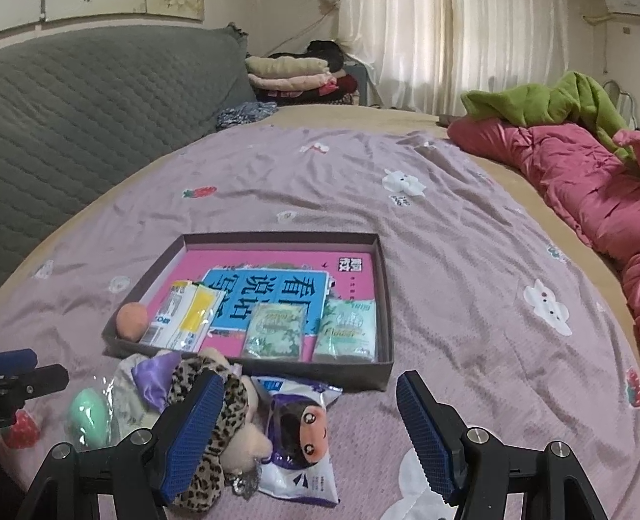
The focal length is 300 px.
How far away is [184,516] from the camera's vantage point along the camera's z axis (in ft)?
0.491

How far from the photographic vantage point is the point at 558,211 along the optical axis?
23.11 inches

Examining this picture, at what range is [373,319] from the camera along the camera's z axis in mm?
281

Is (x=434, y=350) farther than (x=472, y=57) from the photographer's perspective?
No

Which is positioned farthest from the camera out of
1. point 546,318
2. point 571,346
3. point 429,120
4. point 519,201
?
point 429,120

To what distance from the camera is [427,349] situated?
284 mm

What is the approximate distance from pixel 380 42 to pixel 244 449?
2925mm

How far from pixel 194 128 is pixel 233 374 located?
48.65 inches

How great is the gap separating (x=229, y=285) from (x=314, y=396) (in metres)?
0.214

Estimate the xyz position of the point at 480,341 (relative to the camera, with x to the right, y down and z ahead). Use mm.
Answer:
(176, 84, 290)

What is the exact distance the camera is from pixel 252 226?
0.500m

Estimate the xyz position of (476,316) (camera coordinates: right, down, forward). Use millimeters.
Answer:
(183, 62, 317)

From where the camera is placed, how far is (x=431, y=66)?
2.182 m

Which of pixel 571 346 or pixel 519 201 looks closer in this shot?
pixel 571 346

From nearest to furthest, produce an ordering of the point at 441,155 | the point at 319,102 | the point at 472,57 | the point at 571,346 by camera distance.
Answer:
1. the point at 571,346
2. the point at 441,155
3. the point at 319,102
4. the point at 472,57

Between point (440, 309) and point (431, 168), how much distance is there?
0.465 metres

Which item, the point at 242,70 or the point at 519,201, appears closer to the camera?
the point at 519,201

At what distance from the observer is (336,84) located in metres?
1.785

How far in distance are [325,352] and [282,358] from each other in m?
0.037

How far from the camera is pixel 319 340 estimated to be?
260 mm

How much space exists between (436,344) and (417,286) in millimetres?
90

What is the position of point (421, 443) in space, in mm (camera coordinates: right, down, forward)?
(32, 56, 78)

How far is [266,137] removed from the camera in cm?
92.0
